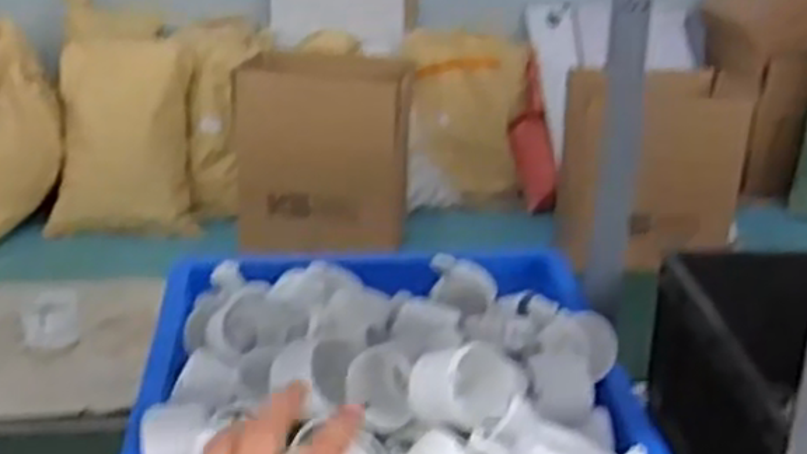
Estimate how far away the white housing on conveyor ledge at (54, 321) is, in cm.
111.7
